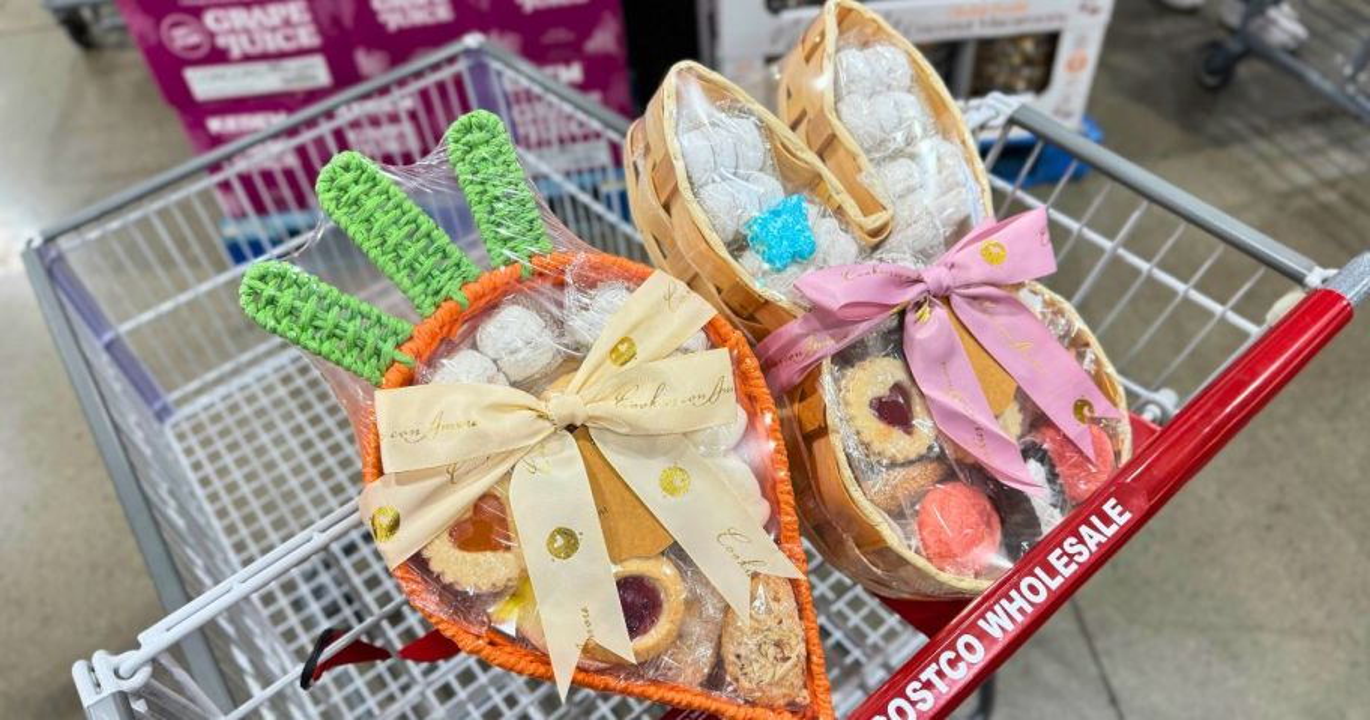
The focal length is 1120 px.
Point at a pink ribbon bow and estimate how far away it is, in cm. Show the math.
Position in the image: (941, 341)
Endpoints: (796, 287), (1118, 414)
Size in pixels = √((1118 − 796)² + (414 − 287)²) = 346 px
Real size ≈ 19.0 cm
Depth = focal length × real size ÷ size in pixels = 1120 × 19.0 ÷ 346 = 61.5 cm
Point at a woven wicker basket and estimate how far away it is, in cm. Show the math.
Position in the image: (769, 310)
Endpoints: (688, 66), (923, 594)
Size in pixels = √((923 − 688)² + (594 − 66)²) = 578 px
Real size ≈ 31.7 cm
Depth = focal length × real size ÷ size in pixels = 1120 × 31.7 ÷ 578 = 61.4 cm
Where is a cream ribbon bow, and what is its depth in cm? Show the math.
Position in the image: (555, 477)
Endpoints: (362, 492), (750, 477)
Size in pixels = √((750 − 362)² + (492 − 477)²) = 388 px
Real size ≈ 18.6 cm
Depth = focal length × real size ÷ size in pixels = 1120 × 18.6 ÷ 388 = 53.7 cm
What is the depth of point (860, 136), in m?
0.691
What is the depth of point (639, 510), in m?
0.558
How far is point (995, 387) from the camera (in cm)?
63.7
